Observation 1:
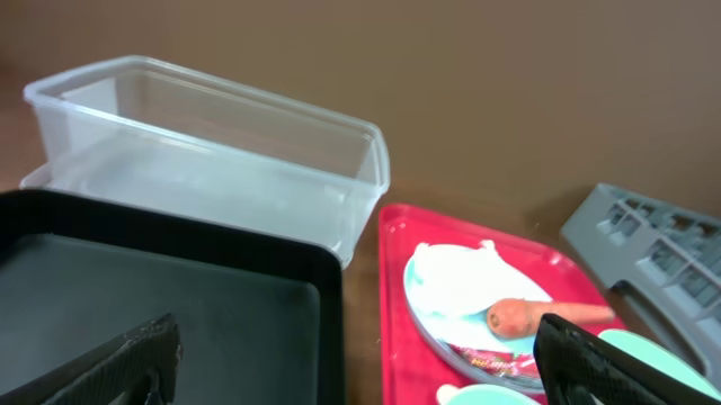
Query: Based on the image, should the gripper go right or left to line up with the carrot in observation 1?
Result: Right.
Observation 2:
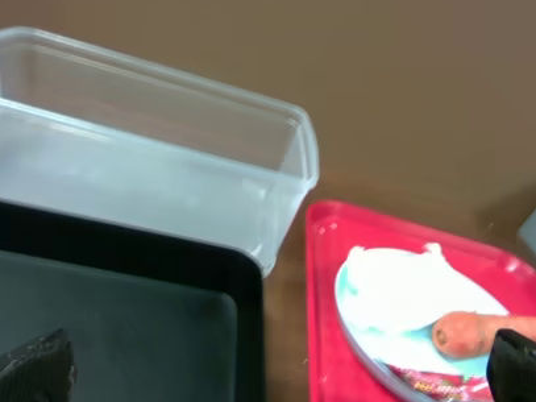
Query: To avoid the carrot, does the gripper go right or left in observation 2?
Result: Left.
